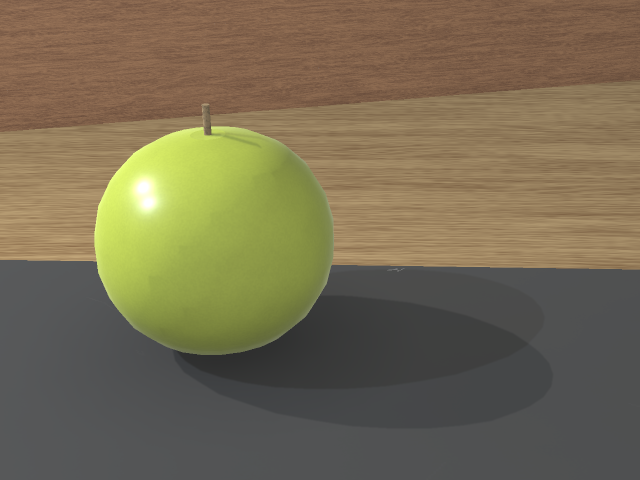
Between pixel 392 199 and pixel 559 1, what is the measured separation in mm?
1460

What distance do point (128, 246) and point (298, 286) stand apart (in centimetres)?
5.5

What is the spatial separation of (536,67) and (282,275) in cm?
363.9

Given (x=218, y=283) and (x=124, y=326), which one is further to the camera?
(x=124, y=326)

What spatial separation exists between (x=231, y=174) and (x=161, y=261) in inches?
1.36

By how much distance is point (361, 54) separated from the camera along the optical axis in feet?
11.783

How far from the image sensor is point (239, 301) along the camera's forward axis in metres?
0.292

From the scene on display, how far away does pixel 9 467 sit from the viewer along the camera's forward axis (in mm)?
273

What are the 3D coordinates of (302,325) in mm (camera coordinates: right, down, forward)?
(-6, 32, 346)

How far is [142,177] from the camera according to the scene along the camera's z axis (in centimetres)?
29.7

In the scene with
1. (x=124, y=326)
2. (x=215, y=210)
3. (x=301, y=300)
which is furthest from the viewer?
(x=124, y=326)

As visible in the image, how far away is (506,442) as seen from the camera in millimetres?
277

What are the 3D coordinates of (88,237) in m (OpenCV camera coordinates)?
(-0.618, -0.007, 2.504)

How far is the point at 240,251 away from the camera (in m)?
0.287

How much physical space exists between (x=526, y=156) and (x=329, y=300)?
2749 millimetres

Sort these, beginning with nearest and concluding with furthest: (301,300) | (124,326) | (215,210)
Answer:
1. (215,210)
2. (301,300)
3. (124,326)

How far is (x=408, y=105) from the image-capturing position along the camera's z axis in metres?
3.611

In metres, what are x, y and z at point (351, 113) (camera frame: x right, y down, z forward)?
(0.118, -0.476, 3.531)

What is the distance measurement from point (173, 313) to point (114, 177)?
0.053 meters

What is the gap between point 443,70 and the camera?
3682 millimetres

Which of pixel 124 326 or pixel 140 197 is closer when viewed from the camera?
pixel 140 197

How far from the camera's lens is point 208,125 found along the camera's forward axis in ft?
1.012
